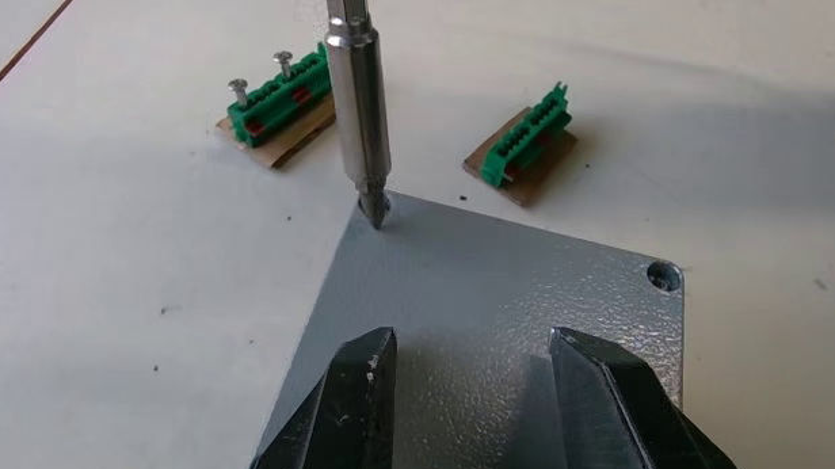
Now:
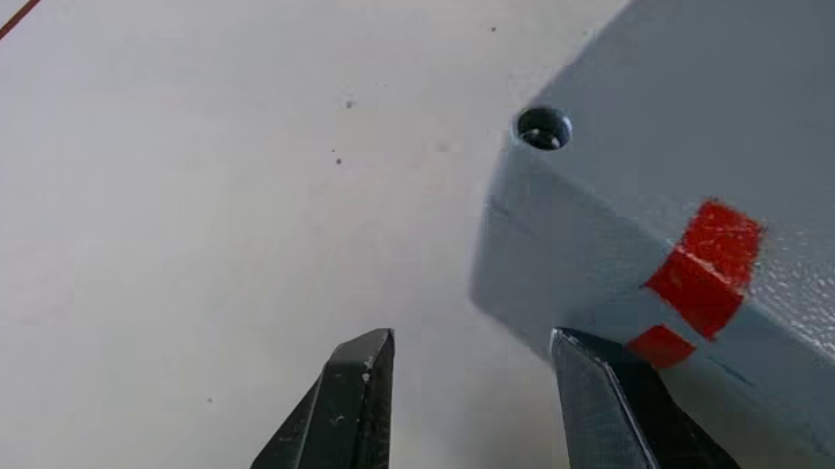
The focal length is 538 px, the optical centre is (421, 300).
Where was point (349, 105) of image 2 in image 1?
[170, 312]
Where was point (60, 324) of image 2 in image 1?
out of view
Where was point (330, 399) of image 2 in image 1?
on the gripper
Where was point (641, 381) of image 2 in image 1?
on the gripper
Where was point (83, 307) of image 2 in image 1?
out of view
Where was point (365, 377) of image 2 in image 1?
on the gripper
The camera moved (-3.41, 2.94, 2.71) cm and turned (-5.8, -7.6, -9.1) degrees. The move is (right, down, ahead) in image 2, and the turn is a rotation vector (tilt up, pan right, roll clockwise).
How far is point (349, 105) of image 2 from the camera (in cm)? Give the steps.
In image 1: (170, 312)
Lens distortion: small
With the camera's turn undone = (170, 312) rotated by (5.8, 7.6, 9.1) degrees = (256, 226)
Parallax in y = 226 - 105 = 121 px
Pixels from centre = 226 - 300 = -74 px
Depth = (focal length · move down - pixels from centre · move ahead) / parallax = (538 · 2.94 - (-74) · 2.71) / 121 = (1581.72 - (-200.54)) / 121 = 1782.26 / 121 = 14.7 cm
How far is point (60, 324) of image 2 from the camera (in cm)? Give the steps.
In image 1: out of view, so can't triangulate
Depth by eye ≈ 11.9 cm
